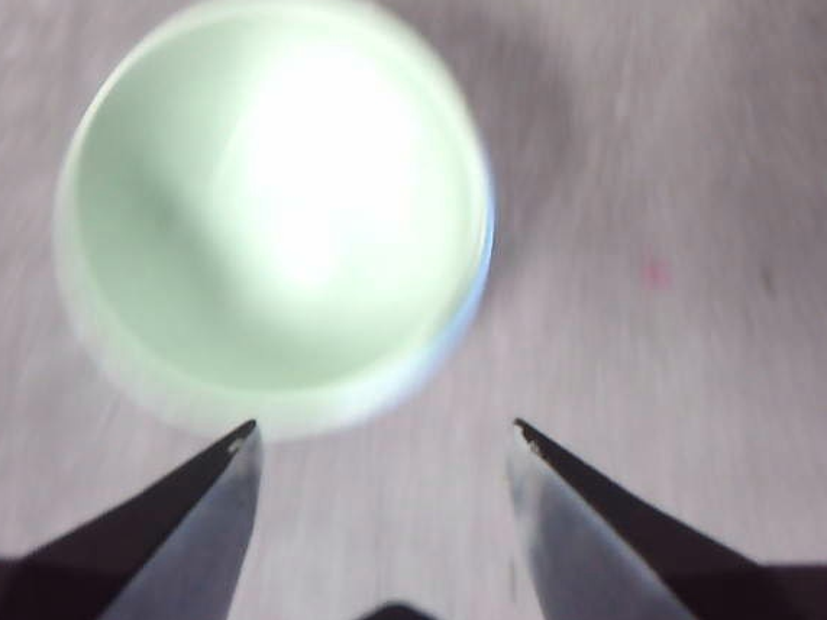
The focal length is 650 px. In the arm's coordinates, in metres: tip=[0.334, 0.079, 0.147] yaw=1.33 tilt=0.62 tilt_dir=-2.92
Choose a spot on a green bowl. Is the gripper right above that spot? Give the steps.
Green bowl: at (274, 226)
Spot straight below the gripper: (484, 433)
Offset right in the picture ≈ -0.089 m
Offset up in the picture ≈ 0.088 m
Picture right, in the arm's axes = (cos(yaw), sin(yaw)) = (cos(1.33), sin(1.33)) = (0.238, 0.971)
Picture up, in the arm's axes = (-sin(yaw), cos(yaw)) = (-0.971, 0.238)
Move = offset right × picture right + offset up × picture up = -0.089 × (0.238, 0.971) + 0.088 × (-0.971, 0.238) = (-0.107, -0.065) m
New position = tip + move = (0.334, 0.079) + (-0.107, -0.065) = (0.227, 0.014) m
Length of the move = √((-0.107)² + (-0.065)²) = 0.125 m
Lined up (within 0.02 m)? 0.125 ≥ 0.02, so no
